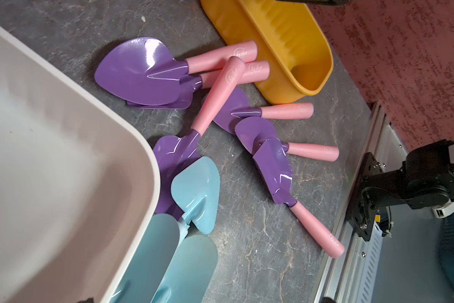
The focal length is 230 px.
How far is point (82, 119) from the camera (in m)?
0.193
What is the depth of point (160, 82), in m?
0.280
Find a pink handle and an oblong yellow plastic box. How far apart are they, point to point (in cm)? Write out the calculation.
Pink handle: at (316, 228), depth: about 35.0 cm
Oblong yellow plastic box: at (279, 24), depth: about 42.9 cm
Difference in the image plane: about 34.4 cm
Depth difference = 42.9 - 35.0 = 7.9 cm
Distance = sqrt(difference in the image plane^2 + depth difference^2) = sqrt(34.4^2 + 7.9^2) = 35.3 cm
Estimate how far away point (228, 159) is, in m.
0.319
